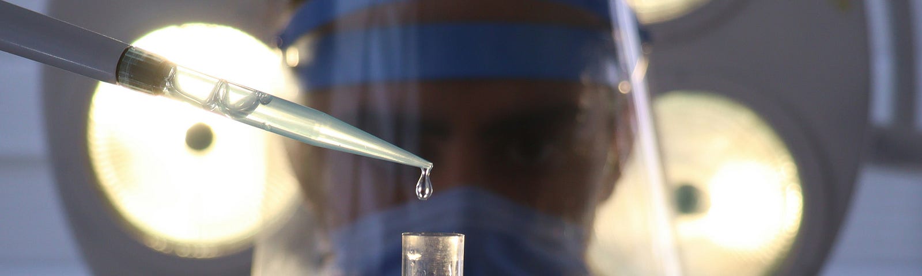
1. Distance of the bright glowing lamp near column 190, row 151 from camera < 200 cm?
Yes.
2. Range to the spot at column 237, row 168? Round it.
83 cm.
3. depth of the spot at column 697, row 150 relative to the spot at column 544, row 219, how much more
Round it.
17 cm.
4. Is distance camera to the spot at column 135, row 233 smaller than 40 cm?
No.
5. Please estimate how far the spot at column 237, row 168 lies from the bright glowing lamp near column 190, row 151. Round it.
4 cm.
6. distance the spot at column 697, row 150 and the spot at column 544, row 219
Round it.
22 cm.
